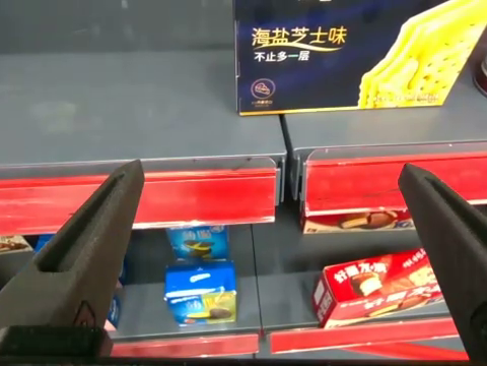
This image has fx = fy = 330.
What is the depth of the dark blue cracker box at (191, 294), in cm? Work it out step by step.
Physical span ≈ 9.4 cm
Endpoints: (165, 296), (235, 291)
Apparent span = √((235 − 165)² + (296 − 291)²) = 70 px
Distance from the camera = focal length × physical span / apparent span = 330 × 9.4 / 70 = 44.3 cm
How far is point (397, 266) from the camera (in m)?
0.495
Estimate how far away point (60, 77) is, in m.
0.273
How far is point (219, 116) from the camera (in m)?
0.245
